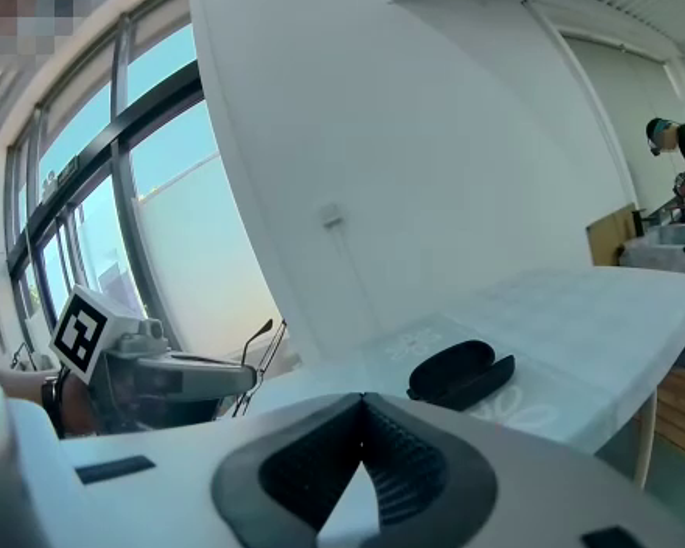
(1) Estimate the camera's range to pixel (347,344). Roughly is fine.
Solution: About 104 cm.
(2) Does pixel (453,196) fall at a range of less than 64 cm from the camera? True or false?
Solution: False.
(3) distance pixel (310,299) and pixel (453,196)
Roughly is fine.
Solution: About 79 cm.
(4) Given 40 cm, is pixel (565,154) nearer the camera than that? True or false?
Solution: False.
(5) Depth estimate for pixel (315,456), please. Roughly is fine.
Solution: About 7 cm.
(6) Which is further off, pixel (472,84) or pixel (220,290)?
Solution: Pixel (220,290).
(7) What is the distance between the camera and pixel (310,299)? Roughly is fine.
Solution: About 103 cm.
